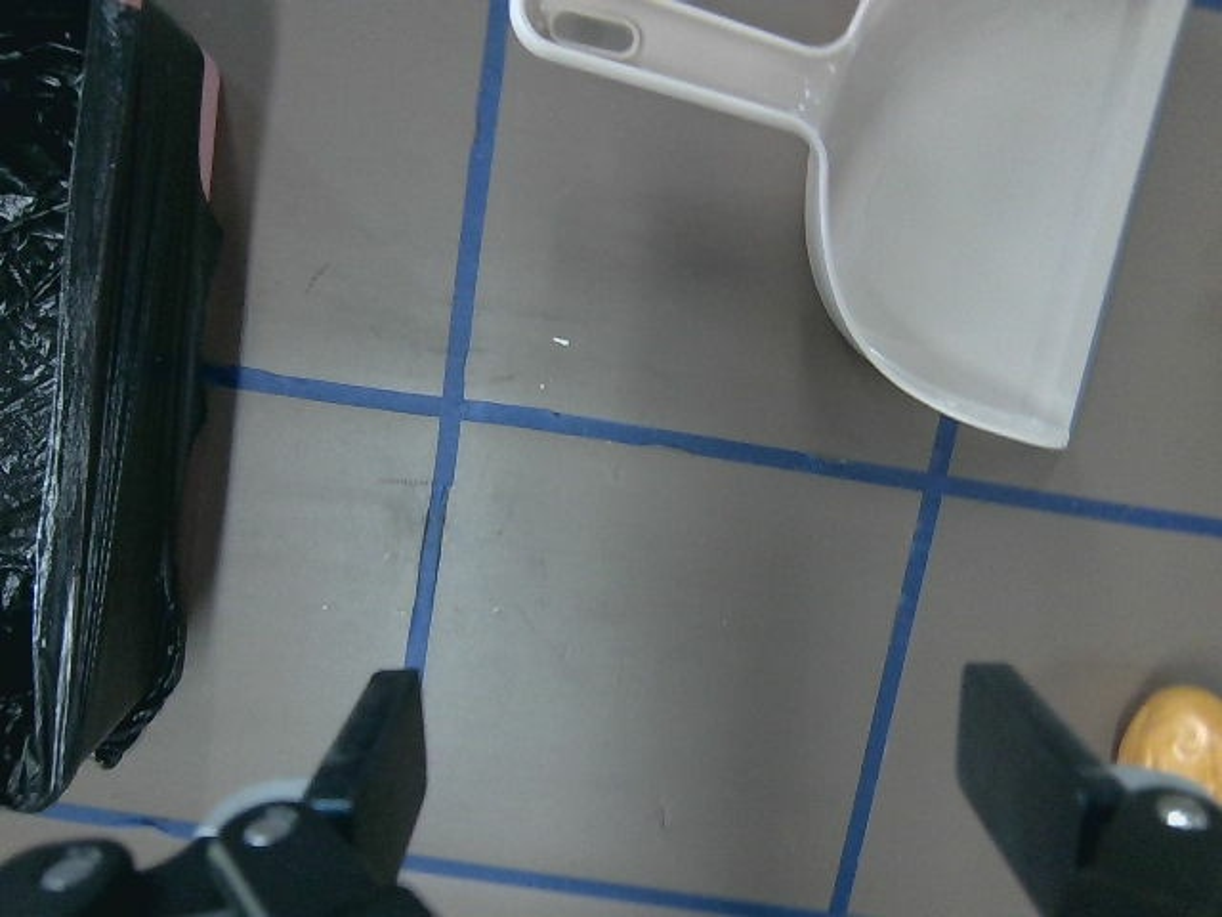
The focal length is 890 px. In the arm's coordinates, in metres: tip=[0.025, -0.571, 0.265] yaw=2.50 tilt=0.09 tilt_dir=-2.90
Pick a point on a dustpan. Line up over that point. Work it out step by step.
Dustpan: pixel (974, 128)
Where the gripper would land: (631, 458)
Offset right in the image ~ 0.160 m
Offset up in the image ~ 0.150 m
Image right, in the arm's axes = (cos(yaw), sin(yaw)) = (cos(2.50), sin(2.50)) = (-0.801, 0.598)
Image up, in the arm's axes = (-sin(yaw), cos(yaw)) = (-0.598, -0.801)
Move = offset right * image right + offset up * image up = 0.160 * (-0.801, 0.598) + 0.150 * (-0.598, -0.801) = (-0.218, -0.024) m
Target = tip + move = (0.025, -0.571) + (-0.218, -0.024) = (-0.193, -0.595) m
Length of the move = sqrt((-0.218)**2 + (-0.024)**2) = 0.219 m
Lined up before moving (within 0.02 m)? 0.219 >= 0.02, so no
